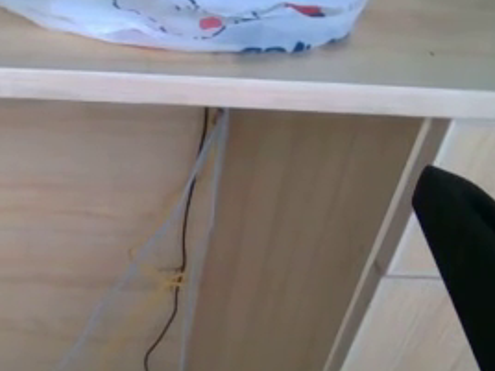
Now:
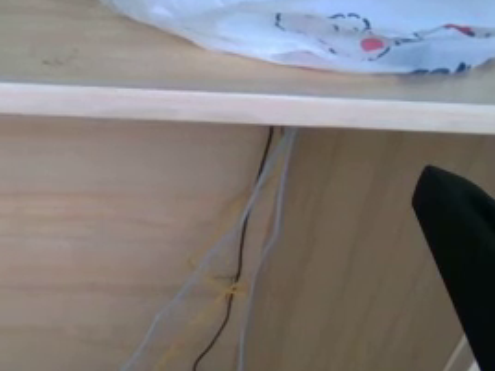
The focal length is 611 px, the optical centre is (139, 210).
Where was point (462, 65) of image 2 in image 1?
[300, 44]
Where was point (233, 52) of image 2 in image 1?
[73, 31]
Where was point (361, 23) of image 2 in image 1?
[185, 0]
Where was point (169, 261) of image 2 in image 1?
[112, 252]
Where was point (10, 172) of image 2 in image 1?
out of view
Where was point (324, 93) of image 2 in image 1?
[150, 70]
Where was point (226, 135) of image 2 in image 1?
[159, 126]
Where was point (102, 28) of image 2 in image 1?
out of view
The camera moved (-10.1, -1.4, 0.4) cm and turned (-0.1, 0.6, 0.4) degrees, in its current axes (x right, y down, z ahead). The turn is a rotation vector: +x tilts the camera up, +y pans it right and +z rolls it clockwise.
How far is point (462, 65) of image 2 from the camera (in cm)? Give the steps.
Match in image 1: (300, 44)
Lens distortion: small
Corrected for the turn = (300, 44) rotated by (0.1, -0.6, -0.4) degrees = (292, 42)
Shift in x = 292 − 462 = -170 px
Pixels from centre = 292 − 139 = 153 px
Depth = (focal length × move right − pixels from centre × move ahead) ÷ shift = (611 × (-10.1) − 153 × 0.4) ÷ (-170) = (-6171.1 − 61.2) ÷ (-170) = -6232.3 ÷ (-170) = 36.7 cm
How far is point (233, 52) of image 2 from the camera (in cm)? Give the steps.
Match in image 1: (73, 31)
Lens distortion: small
Corrected for the turn = (73, 31) rotated by (0.1, -0.6, -0.4) degrees = (65, 30)
Shift in x = 65 − 233 = -168 px
Pixels from centre = 65 − 139 = -74 px
Depth = (focal length × move right − pixels from centre × move ahead) ÷ shift = (611 × (-10.1) − (-74) × 0.4) ÷ (-168) = (-6171.1 − (-29.6)) ÷ (-168) = -6141.5 ÷ (-168) = 36.6 cm
